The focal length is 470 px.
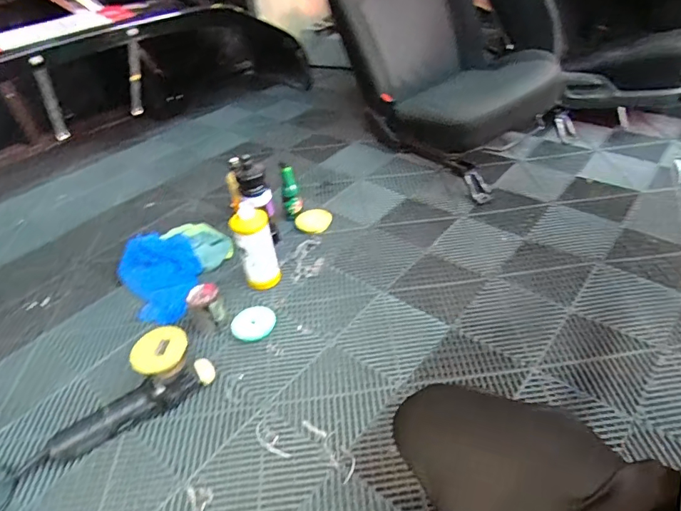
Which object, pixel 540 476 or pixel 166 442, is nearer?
pixel 540 476

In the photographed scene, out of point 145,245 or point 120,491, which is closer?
point 120,491

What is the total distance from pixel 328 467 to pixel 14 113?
176.5 cm

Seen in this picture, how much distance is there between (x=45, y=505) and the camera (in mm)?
849

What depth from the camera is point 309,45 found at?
7.188 ft

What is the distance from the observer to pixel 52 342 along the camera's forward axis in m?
1.148

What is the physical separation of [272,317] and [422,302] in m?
0.360

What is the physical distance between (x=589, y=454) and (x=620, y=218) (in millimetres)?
973

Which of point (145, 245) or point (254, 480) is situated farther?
point (145, 245)

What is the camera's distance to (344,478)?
0.828 meters

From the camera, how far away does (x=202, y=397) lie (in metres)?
0.992

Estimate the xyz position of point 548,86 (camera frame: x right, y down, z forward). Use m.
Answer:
(0.621, -0.501, 1.355)

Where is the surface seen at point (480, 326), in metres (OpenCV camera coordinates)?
(0.321, 0.162, 1.047)

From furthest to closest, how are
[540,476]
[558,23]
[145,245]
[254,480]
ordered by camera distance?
[558,23]
[145,245]
[254,480]
[540,476]

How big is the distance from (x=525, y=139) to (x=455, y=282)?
0.636m

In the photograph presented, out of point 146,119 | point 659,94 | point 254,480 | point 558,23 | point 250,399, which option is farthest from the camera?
point 146,119

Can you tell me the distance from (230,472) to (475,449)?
1.697 ft

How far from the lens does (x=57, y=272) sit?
1.369m

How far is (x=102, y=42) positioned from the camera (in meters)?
1.550

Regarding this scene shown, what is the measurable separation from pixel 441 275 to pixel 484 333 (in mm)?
211

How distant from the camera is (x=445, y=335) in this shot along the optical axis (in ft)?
3.416

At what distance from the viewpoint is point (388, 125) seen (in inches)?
62.24

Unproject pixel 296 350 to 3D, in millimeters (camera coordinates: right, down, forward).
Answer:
(-97, 213, 1059)
